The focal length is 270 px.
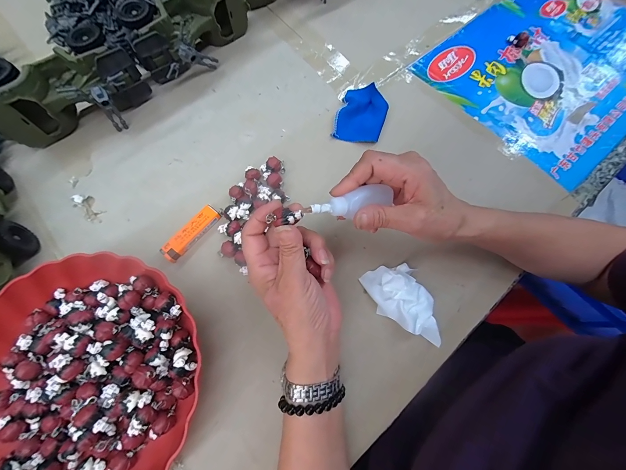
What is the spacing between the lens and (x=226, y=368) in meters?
0.296

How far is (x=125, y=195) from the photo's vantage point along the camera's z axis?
36.9 centimetres

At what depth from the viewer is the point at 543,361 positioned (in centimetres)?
24.1

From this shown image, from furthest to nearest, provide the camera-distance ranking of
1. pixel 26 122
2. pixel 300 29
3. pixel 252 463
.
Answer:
pixel 300 29 → pixel 26 122 → pixel 252 463

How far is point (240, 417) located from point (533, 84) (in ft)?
1.995

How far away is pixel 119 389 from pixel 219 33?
49.6 centimetres

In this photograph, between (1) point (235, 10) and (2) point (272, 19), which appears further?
(2) point (272, 19)

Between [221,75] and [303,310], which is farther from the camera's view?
[221,75]

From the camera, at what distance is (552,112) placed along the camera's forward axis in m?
0.405

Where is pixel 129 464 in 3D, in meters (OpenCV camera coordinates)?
(-0.175, 0.219, 0.259)

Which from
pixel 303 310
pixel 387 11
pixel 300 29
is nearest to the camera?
pixel 303 310

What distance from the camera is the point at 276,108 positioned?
413mm

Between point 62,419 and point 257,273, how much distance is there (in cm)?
24.6

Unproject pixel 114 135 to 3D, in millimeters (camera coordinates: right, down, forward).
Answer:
(-290, -146, 397)

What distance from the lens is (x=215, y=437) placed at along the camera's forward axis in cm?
27.6

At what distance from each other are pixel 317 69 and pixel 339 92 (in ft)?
0.197

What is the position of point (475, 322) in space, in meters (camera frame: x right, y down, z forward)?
(0.193, 0.103, 0.322)

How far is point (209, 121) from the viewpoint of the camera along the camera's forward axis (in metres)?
0.409

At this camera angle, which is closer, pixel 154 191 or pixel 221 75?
pixel 154 191

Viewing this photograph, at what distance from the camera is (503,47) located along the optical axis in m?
0.448

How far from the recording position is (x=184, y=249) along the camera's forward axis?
0.331 m

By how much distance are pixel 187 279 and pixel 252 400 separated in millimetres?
154

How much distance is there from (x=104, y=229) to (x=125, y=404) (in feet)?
0.700
